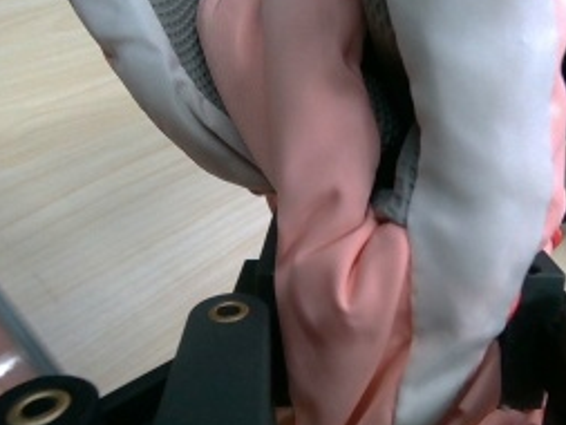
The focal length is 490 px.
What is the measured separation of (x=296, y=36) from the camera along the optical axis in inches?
2.64

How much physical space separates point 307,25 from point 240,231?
0.777 ft

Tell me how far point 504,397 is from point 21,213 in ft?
0.85

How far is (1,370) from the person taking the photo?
226mm

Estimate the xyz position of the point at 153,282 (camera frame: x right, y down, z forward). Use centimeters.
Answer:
(-6.7, 3.7, 26.7)

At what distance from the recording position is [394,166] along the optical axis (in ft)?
0.23

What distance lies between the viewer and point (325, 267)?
0.223ft

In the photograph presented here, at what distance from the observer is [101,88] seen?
32.8cm

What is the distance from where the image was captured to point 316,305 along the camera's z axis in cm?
6.9

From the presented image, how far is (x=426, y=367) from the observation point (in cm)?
6.7

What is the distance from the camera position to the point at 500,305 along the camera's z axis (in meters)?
0.07

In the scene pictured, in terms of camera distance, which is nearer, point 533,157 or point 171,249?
point 533,157

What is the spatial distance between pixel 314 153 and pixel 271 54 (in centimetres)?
1.5

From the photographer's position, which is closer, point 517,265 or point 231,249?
point 517,265

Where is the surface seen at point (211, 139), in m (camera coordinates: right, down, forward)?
(-0.012, -0.013, 0.085)

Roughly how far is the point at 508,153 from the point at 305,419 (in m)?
0.05

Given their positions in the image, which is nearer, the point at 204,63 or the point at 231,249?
the point at 204,63

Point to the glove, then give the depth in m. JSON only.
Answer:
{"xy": [397, 213], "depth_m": 0.066}
